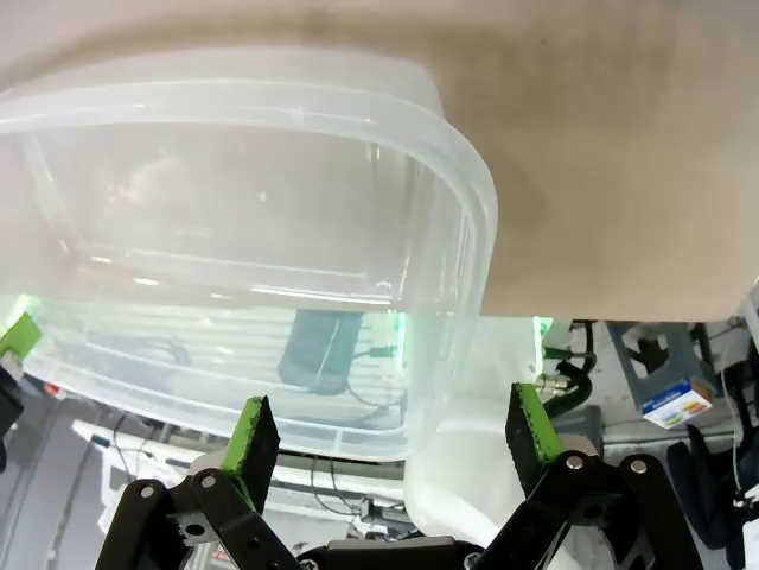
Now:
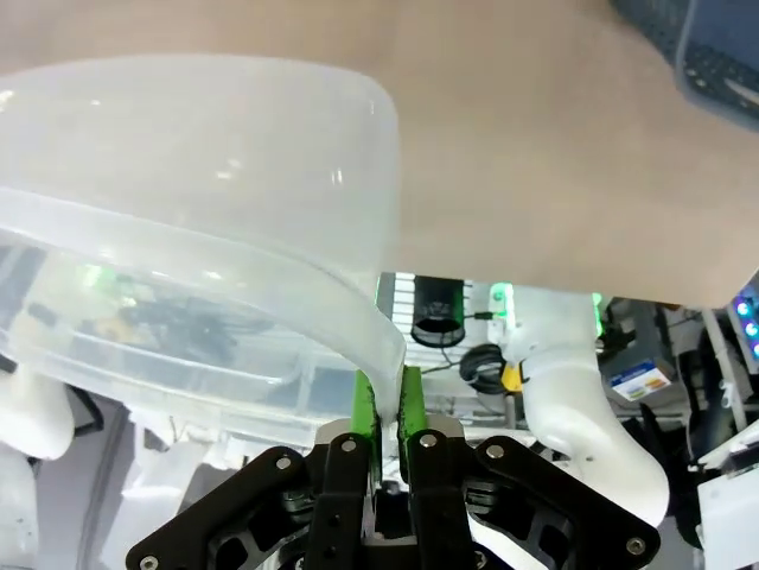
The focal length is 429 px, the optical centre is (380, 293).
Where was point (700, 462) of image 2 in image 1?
[747, 496]
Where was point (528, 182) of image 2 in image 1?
[229, 143]
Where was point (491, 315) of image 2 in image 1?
[391, 350]
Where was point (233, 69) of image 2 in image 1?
out of view
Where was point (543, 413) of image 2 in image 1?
[418, 501]
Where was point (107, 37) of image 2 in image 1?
out of view
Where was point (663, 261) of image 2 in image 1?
[576, 249]
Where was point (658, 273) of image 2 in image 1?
[576, 273]
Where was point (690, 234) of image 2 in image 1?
[614, 185]
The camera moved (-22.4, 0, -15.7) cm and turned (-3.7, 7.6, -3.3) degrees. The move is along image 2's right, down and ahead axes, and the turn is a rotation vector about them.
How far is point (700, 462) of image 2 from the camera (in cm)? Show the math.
In image 1: (747, 496)
Lens distortion: too large to triangulate
Estimated depth ≈ 124.2 cm
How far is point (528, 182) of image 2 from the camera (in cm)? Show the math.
In image 1: (229, 143)
Lens distortion: too large to triangulate
Estimated depth ≈ 34.2 cm
